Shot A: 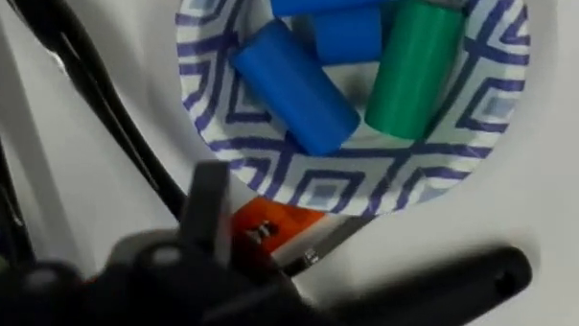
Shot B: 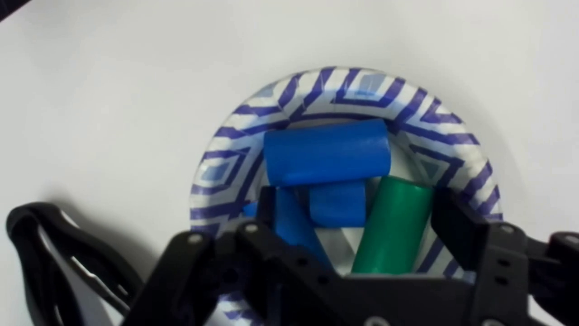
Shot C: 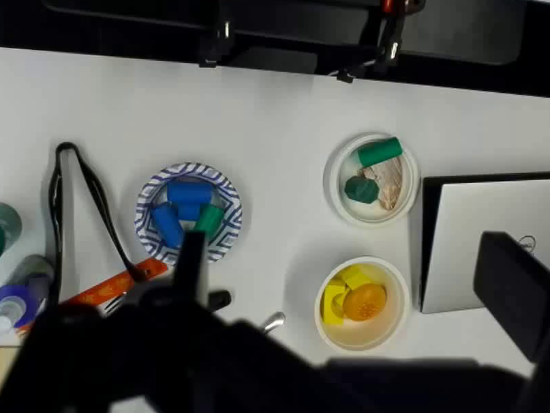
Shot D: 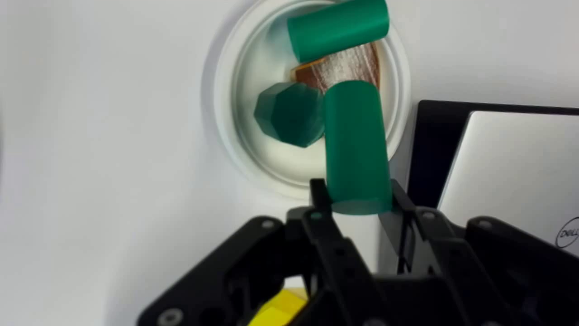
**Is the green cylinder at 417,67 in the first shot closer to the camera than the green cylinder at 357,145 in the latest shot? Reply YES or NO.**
NO

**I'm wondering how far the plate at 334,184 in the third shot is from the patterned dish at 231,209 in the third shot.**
16.9 centimeters

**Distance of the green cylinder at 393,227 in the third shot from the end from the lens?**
16.0 centimeters

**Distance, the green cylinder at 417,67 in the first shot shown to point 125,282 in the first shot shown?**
21.6 centimeters

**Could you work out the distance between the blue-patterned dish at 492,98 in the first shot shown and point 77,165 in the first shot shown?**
19.8 centimeters

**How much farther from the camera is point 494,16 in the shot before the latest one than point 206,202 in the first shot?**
62.5 centimeters

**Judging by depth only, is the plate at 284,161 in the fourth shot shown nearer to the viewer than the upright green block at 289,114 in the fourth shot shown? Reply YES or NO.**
NO

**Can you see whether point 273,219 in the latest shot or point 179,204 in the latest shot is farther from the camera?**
point 179,204 in the latest shot

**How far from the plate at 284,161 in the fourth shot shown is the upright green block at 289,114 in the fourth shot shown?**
5.6 centimeters

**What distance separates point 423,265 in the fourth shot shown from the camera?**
10.8 centimeters

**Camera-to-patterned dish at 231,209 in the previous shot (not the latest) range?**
72.9 centimeters

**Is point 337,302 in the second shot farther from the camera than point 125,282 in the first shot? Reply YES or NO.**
NO

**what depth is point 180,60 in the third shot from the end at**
20.0 centimeters

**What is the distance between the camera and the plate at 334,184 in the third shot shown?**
78.1 centimeters

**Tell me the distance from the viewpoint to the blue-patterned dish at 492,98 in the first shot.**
30.7 centimeters

